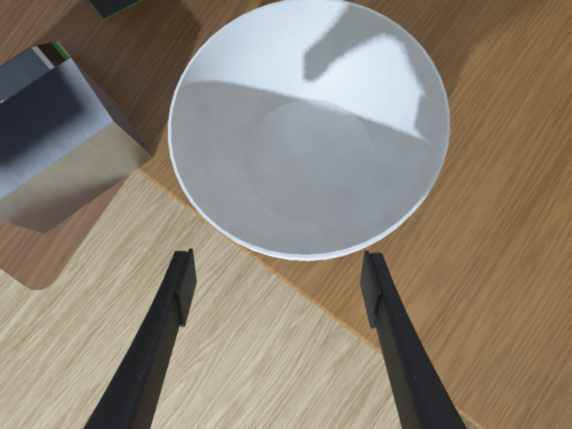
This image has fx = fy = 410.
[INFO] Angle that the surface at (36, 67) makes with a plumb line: 45 deg
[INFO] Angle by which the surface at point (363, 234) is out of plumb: 30 deg
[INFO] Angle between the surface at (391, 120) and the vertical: 42 deg
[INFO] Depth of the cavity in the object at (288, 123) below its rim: 5.4cm
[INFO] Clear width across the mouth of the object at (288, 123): 13.2cm
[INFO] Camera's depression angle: 76 deg
